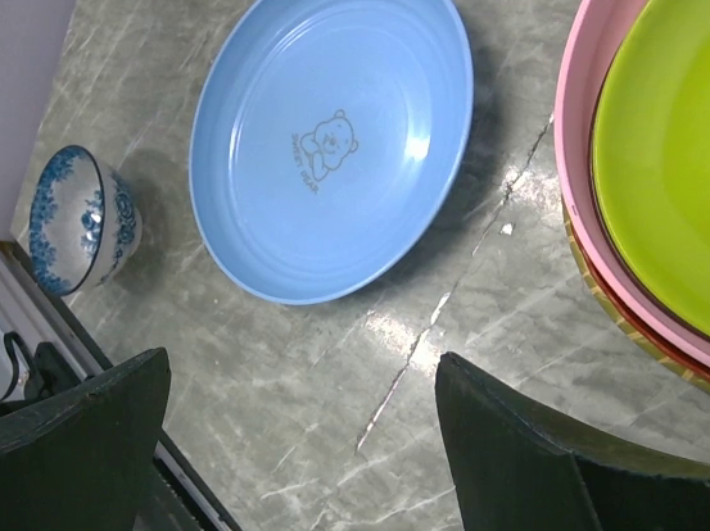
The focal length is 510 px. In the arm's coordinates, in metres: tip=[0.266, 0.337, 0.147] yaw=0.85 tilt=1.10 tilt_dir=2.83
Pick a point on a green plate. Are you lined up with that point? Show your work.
Green plate: pixel (656, 123)
Going straight down, the gripper lands at: (472, 354)
Gap right in the picture ≈ 0.086 m
Gap up in the picture ≈ 0.081 m
Picture right, in the arm's axes = (cos(yaw), sin(yaw)) = (cos(0.85), sin(0.85)) = (0.660, 0.751)
Picture up, in the arm's axes = (-sin(yaw), cos(yaw)) = (-0.751, 0.660)
Move = gap right * picture right + gap up * picture up = 0.086 * (0.660, 0.751) + 0.081 * (-0.751, 0.660) = (-0.004, 0.118) m
Target = tip + move = (0.266, 0.337) + (-0.004, 0.118) = (0.262, 0.455) m
Length of the move = sqrt((-0.004)^2 + 0.118^2) = 0.118 m
Lined up (within 0.02 m)? 0.118 >= 0.02, so no
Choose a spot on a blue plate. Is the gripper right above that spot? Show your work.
Blue plate: pixel (330, 128)
Going straight down, the gripper lands at: (472, 354)
Gap right in the picture ≈ -0.081 m
Gap up in the picture ≈ 0.136 m
Picture right, in the arm's axes = (cos(yaw), sin(yaw)) = (cos(0.85), sin(0.85)) = (0.660, 0.751)
Picture up, in the arm's axes = (-sin(yaw), cos(yaw)) = (-0.751, 0.660)
Move = gap right * picture right + gap up * picture up = -0.081 * (0.660, 0.751) + 0.136 * (-0.751, 0.660) = (-0.156, 0.029) m
Target = tip + move = (0.266, 0.337) + (-0.156, 0.029) = (0.110, 0.366) m
Length of the move = sqrt((-0.156)^2 + 0.029^2) = 0.159 m
Lined up (within 0.02 m)? 0.159 >= 0.02, so no
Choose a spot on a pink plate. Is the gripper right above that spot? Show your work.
Pink plate: pixel (605, 19)
Going straight down, the gripper lands at: (472, 354)
Gap right in the picture ≈ 0.072 m
Gap up in the picture ≈ 0.121 m
Picture right, in the arm's axes = (cos(yaw), sin(yaw)) = (cos(0.85), sin(0.85)) = (0.660, 0.751)
Picture up, in the arm's axes = (-sin(yaw), cos(yaw)) = (-0.751, 0.660)
Move = gap right * picture right + gap up * picture up = 0.072 * (0.660, 0.751) + 0.121 * (-0.751, 0.660) = (-0.043, 0.134) m
Target = tip + move = (0.266, 0.337) + (-0.043, 0.134) = (0.223, 0.471) m
Length of the move = sqrt((-0.043)^2 + 0.134^2) = 0.141 m
Lined up (within 0.02 m)? 0.141 >= 0.02, so no
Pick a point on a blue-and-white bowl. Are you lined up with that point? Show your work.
Blue-and-white bowl: pixel (85, 219)
Going straight down, the gripper lands at: (472, 354)
Gap right in the picture ≈ -0.338 m
Gap up in the picture ≈ 0.113 m
Picture right, in the arm's axes = (cos(yaw), sin(yaw)) = (cos(0.85), sin(0.85)) = (0.660, 0.751)
Picture up, in the arm's axes = (-sin(yaw), cos(yaw)) = (-0.751, 0.660)
Move = gap right * picture right + gap up * picture up = -0.338 * (0.660, 0.751) + 0.113 * (-0.751, 0.660) = (-0.308, -0.179) m
Target = tip + move = (0.266, 0.337) + (-0.308, -0.179) = (-0.042, 0.158) m
Length of the move = sqrt((-0.308)^2 + (-0.179)^2) = 0.356 m
Lined up (within 0.02 m)? 0.356 >= 0.02, so no
